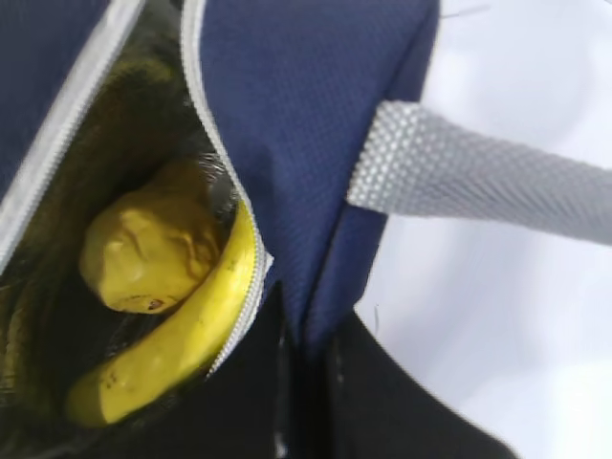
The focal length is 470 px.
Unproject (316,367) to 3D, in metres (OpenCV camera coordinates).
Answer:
(0.002, 0.030, 0.092)

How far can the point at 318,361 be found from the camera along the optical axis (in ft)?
0.303

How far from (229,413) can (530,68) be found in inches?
10.09

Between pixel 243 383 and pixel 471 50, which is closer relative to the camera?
pixel 243 383

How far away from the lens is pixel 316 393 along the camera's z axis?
0.287 ft

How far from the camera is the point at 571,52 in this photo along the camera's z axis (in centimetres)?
25.6

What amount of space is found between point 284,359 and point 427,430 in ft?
0.095

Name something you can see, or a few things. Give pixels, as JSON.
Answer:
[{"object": "orange-yellow pear", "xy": [149, 252]}, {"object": "banana", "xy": [192, 340]}]

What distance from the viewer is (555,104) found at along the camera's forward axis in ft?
0.834

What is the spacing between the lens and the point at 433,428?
6.1 cm

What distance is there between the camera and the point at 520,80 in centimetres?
25.7

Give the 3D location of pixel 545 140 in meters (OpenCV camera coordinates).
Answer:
(0.127, -0.038, 0.252)

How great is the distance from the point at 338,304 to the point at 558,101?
0.707 ft

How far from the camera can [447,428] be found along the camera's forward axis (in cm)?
6.1

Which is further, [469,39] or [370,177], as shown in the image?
[469,39]

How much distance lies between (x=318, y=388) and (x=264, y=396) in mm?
21

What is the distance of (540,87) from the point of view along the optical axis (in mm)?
256
